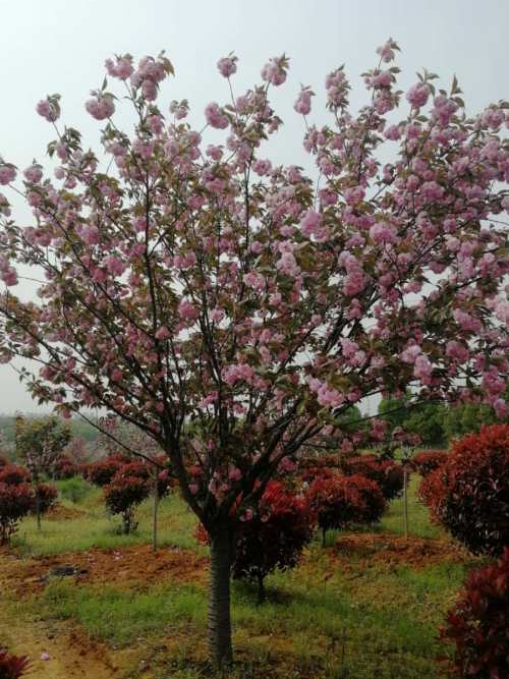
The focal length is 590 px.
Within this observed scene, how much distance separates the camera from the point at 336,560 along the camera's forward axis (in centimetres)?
875

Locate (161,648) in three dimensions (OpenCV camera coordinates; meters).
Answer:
(-0.90, 3.00, 5.64)

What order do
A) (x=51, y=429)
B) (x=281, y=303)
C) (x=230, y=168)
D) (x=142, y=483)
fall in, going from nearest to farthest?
1. (x=281, y=303)
2. (x=230, y=168)
3. (x=142, y=483)
4. (x=51, y=429)

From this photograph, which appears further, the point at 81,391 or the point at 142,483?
the point at 142,483

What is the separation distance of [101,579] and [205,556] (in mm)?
1739

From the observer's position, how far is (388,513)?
43.3 feet

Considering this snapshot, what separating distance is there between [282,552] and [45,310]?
159 inches

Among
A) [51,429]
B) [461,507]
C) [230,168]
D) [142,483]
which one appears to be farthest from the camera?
[51,429]

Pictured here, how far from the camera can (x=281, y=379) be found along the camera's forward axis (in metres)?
3.79

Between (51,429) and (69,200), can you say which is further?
(51,429)

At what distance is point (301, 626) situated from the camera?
6.07 m

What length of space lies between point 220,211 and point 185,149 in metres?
0.58

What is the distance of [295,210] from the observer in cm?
477

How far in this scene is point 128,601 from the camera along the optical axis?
7317 millimetres

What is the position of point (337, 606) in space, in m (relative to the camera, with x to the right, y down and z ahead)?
(0.96, 3.08, 6.73)

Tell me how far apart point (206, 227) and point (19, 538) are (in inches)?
407

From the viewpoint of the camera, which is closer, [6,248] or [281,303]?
[281,303]

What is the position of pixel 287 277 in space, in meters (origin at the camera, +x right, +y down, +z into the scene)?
(0.22, -0.41, 3.89)

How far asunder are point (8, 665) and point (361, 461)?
8.08 meters

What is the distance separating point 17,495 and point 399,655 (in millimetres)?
8949

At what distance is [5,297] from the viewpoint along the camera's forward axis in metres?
5.13

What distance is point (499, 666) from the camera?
124 inches

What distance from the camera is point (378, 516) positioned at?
11088mm
